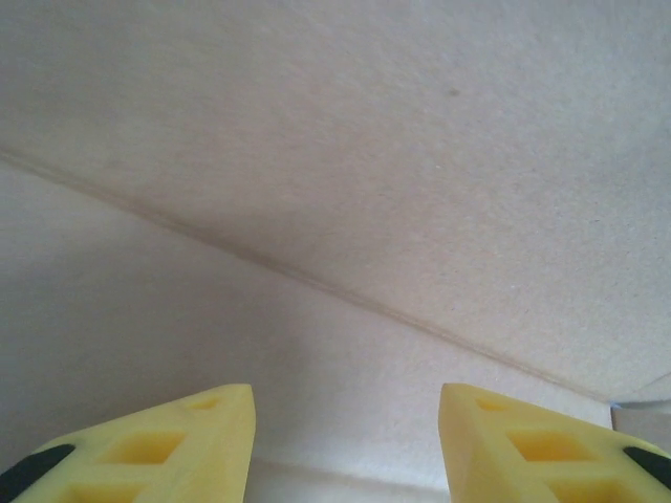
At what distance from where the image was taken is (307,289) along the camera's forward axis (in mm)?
131

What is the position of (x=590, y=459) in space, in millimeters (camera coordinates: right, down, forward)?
(38, 31, 61)

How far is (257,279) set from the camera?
122 millimetres

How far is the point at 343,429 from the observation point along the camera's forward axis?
124 millimetres

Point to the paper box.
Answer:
[419, 158]

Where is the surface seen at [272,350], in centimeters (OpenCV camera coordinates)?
(-2.0, 2.8, 11.8)

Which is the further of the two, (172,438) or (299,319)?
(299,319)

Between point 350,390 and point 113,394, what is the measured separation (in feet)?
0.219

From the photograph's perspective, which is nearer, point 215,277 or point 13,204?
point 13,204

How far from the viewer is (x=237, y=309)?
0.116 meters

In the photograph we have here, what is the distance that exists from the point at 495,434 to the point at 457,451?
0.017m

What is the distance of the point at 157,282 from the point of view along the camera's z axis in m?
0.105

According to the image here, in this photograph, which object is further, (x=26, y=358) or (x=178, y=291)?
(x=178, y=291)

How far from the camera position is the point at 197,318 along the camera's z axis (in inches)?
4.27

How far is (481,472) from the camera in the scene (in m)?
0.067

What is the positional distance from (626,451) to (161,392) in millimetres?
94

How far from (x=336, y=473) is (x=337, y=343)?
0.122 ft

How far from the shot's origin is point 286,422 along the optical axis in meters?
0.114
